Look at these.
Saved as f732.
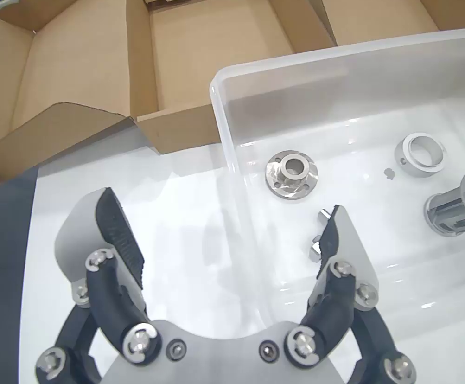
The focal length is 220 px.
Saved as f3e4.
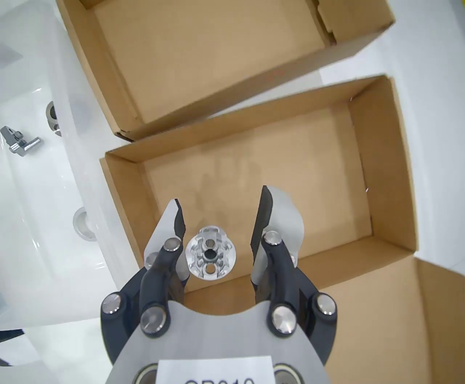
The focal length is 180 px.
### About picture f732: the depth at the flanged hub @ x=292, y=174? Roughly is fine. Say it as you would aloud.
two hundred forty-four millimetres

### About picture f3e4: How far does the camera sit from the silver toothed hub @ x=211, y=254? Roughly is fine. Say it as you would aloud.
one hundred ninety-three millimetres

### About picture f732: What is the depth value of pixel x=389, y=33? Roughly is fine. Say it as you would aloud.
three hundred nine millimetres

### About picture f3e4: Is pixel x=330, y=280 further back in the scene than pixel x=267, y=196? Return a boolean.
true

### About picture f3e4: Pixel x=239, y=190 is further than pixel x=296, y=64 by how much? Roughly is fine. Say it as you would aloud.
sixty-one millimetres

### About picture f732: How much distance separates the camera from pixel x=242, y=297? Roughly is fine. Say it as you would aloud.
two hundred eighteen millimetres

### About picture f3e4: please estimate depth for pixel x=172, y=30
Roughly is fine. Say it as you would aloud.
two hundred sixteen millimetres

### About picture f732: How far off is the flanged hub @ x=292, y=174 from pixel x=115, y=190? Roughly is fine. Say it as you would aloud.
two hundred eight millimetres

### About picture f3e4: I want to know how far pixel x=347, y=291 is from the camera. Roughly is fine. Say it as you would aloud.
one hundred eighty-four millimetres

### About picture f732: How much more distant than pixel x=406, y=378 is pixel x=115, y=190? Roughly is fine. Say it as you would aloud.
one hundred ninety-six millimetres

